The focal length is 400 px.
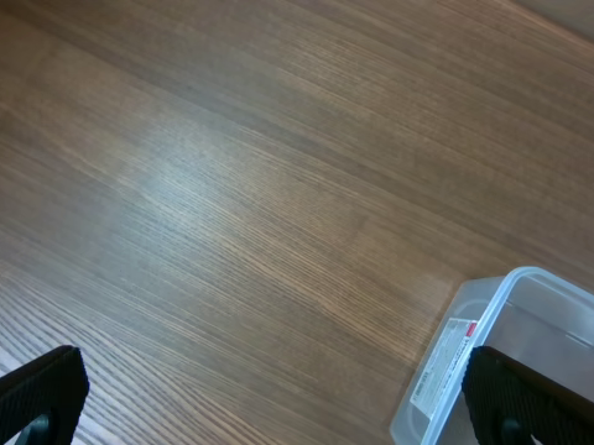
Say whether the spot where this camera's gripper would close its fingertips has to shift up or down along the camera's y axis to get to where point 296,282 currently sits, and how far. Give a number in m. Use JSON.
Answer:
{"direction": "down", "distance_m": 0.023}

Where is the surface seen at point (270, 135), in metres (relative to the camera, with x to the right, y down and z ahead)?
(-0.027, -0.088, 0.404)

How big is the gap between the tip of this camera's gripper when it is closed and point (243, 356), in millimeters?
295

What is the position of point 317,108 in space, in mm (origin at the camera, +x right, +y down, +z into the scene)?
(20, -116, 410)

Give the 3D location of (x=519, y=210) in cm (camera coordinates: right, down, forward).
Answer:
(21.8, -1.2, 40.3)

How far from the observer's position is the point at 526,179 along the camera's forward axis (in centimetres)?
40.8

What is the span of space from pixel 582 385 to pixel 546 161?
0.707ft

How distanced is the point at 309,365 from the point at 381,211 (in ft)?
0.529

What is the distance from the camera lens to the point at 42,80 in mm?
403

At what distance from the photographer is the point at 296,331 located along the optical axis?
0.377 metres

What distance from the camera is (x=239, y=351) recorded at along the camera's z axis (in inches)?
14.65

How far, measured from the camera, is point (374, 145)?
16.03 inches

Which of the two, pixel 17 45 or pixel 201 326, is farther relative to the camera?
pixel 17 45

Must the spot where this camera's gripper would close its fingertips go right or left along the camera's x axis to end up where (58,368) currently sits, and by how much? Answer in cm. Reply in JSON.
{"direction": "left", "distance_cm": 4.5}

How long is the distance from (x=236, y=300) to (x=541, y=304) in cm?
28.7

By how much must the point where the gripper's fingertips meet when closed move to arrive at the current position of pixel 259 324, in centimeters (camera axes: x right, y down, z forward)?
(-3.1, 6.2, 28.1)

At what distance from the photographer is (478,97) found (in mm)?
419

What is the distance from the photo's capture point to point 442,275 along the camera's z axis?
391 millimetres

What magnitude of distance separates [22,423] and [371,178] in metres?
0.363

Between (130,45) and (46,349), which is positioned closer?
(46,349)

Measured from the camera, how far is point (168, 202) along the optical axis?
1.279 ft

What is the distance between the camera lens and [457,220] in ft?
1.310

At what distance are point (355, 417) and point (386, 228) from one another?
178 millimetres

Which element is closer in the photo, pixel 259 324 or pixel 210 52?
pixel 259 324

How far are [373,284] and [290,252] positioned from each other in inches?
3.33
